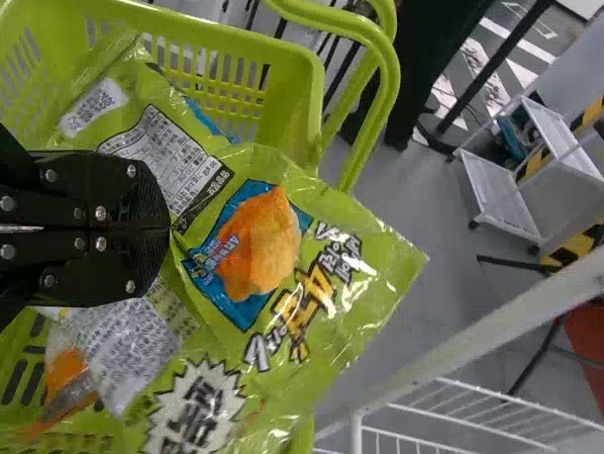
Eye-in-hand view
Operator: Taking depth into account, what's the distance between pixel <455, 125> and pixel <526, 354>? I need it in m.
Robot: around 1.477m
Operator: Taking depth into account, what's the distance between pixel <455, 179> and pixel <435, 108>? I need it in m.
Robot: around 0.590m
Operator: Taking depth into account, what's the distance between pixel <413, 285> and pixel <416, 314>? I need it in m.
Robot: around 0.133m
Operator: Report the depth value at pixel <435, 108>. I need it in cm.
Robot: around 251.7cm
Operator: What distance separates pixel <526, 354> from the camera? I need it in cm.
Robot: around 155.7cm
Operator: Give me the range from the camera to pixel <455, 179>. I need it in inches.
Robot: around 86.2in
